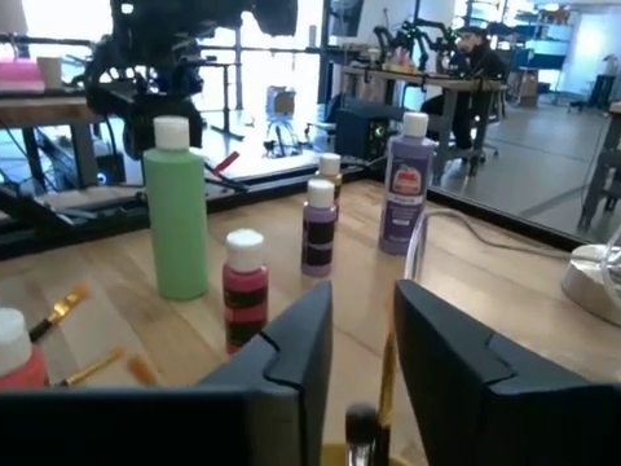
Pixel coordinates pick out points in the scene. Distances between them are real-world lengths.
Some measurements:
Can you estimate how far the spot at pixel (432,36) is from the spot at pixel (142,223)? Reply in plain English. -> Straight-line distance, the spot at pixel (142,223) to the spot at pixel (432,36): 3979 millimetres.
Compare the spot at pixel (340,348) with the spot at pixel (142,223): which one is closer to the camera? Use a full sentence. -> Checking the spot at pixel (340,348) against the spot at pixel (142,223), the one with less depth is the spot at pixel (340,348).
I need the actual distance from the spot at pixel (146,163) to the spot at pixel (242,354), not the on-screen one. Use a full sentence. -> The actual distance between the spot at pixel (146,163) and the spot at pixel (242,354) is close to 320 millimetres.
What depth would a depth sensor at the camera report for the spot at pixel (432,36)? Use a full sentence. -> The z-distance from the camera to the spot at pixel (432,36) is 3815 millimetres.
